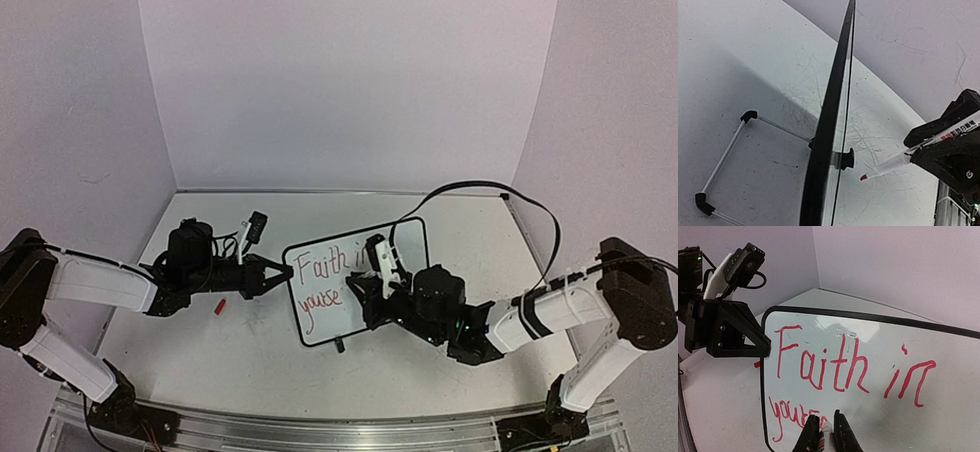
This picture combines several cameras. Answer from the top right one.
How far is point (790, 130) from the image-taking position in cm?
37.1

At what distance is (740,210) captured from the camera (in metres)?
0.243

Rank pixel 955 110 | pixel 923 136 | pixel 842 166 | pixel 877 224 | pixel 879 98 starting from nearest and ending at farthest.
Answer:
pixel 923 136 → pixel 955 110 → pixel 877 224 → pixel 842 166 → pixel 879 98

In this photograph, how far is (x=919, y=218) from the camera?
395 mm

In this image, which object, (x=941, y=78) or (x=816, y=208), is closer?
(x=816, y=208)

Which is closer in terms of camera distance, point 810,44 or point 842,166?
point 842,166

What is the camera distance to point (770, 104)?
0.383m

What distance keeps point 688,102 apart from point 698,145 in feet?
0.227

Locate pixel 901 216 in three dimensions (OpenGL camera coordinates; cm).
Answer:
(11.7, -16.4, -37.2)

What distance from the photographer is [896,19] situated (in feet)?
2.143

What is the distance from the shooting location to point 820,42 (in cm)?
65.7

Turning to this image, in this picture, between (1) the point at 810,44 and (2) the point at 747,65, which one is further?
(1) the point at 810,44

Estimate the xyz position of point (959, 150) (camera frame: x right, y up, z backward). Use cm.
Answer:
(9.0, -2.5, -15.7)

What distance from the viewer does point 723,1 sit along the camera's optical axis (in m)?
0.536

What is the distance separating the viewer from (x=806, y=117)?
16.16 inches

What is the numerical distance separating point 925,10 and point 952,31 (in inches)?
3.61

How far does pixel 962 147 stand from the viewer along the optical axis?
15.6cm

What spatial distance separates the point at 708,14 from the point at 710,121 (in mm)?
294

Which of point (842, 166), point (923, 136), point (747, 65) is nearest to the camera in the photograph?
point (923, 136)

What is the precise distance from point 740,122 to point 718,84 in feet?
0.244

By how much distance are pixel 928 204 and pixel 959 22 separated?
1.537 ft

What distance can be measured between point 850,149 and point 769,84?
0.568 feet

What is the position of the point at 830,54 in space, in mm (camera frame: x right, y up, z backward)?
(5, 150, -635)
